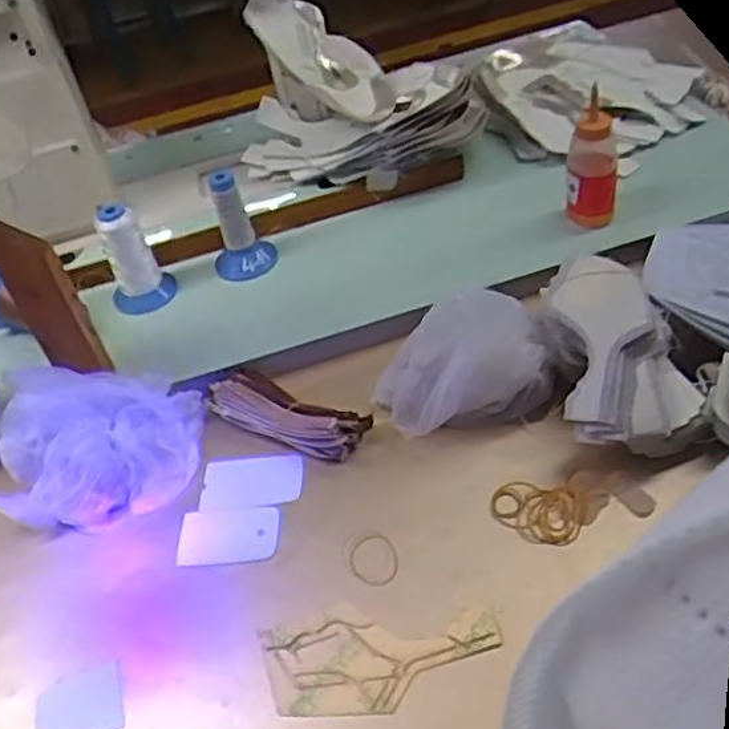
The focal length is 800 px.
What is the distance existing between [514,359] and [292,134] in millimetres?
450

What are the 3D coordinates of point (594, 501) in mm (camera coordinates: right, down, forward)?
(180, 107, 625)

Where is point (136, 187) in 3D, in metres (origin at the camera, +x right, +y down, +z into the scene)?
(-0.300, -0.232, 1.049)

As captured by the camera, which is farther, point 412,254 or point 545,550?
point 412,254

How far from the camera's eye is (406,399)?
69.4 cm

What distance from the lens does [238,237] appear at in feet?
2.823

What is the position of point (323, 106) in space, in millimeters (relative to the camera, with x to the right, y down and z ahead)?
(-47, -292, 903)

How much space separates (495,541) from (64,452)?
374 mm

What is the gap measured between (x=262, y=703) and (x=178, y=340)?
15.85 inches

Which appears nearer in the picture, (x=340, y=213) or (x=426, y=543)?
(x=426, y=543)

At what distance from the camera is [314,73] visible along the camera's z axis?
0.888 m

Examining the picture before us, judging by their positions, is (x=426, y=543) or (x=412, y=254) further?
(x=412, y=254)

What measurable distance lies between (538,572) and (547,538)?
31mm

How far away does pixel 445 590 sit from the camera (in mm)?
595

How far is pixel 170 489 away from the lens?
0.700 m

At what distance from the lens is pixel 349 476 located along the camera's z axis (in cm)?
67.8

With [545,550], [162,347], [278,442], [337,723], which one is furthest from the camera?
[162,347]

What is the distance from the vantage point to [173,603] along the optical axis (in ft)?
2.037

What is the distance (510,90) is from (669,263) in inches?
14.55

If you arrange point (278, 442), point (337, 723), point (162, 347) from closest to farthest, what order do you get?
point (337, 723)
point (278, 442)
point (162, 347)

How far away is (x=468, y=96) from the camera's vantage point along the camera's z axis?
0.876m

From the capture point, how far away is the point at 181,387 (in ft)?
2.448

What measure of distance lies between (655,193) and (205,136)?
23.60 inches
